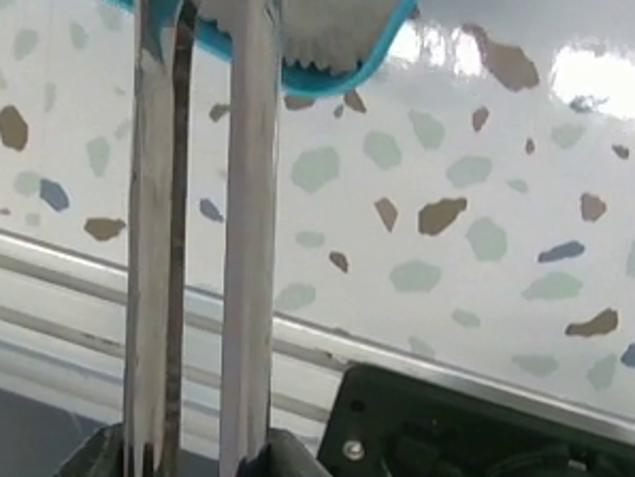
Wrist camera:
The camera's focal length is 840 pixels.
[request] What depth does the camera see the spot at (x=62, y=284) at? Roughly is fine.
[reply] 37 centimeters
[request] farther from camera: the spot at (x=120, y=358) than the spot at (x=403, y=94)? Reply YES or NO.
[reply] YES
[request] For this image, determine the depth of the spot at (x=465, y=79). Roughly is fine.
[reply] 31 centimeters
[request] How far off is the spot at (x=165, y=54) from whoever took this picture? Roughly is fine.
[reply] 13 centimeters
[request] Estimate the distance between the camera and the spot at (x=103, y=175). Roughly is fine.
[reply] 35 centimeters
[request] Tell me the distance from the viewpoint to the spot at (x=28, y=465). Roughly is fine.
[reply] 43 centimeters
